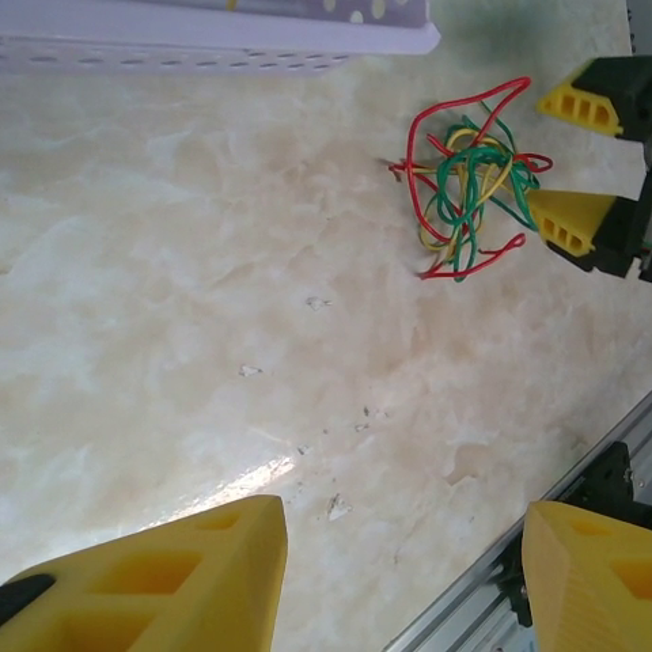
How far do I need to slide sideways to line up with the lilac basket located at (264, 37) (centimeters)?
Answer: left 4.6 cm
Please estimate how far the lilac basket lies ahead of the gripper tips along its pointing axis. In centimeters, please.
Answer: roughly 12.8 cm
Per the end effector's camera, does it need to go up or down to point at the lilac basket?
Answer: up
